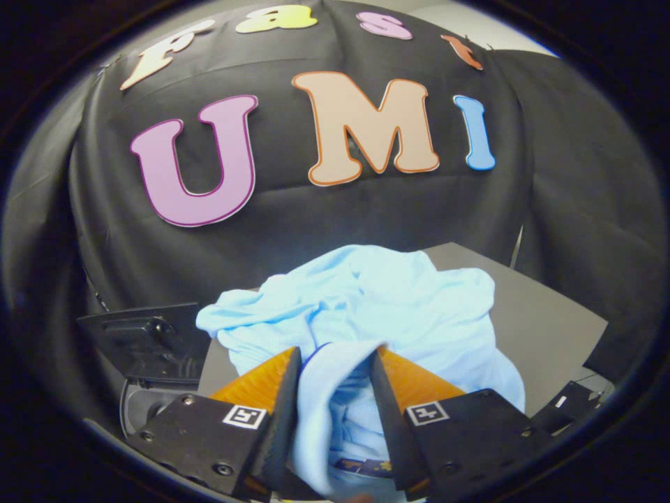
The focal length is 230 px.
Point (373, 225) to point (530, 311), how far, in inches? 15.3 inches.
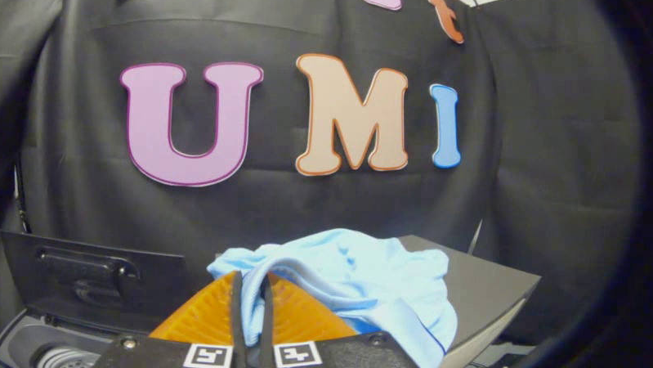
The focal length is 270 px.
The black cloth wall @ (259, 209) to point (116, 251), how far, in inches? 12.7 inches.
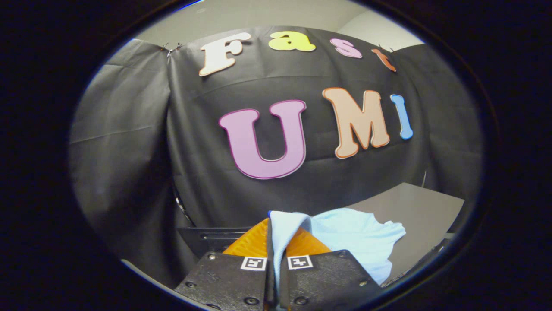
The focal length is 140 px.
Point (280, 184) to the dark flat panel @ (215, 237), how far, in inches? 12.3 inches.
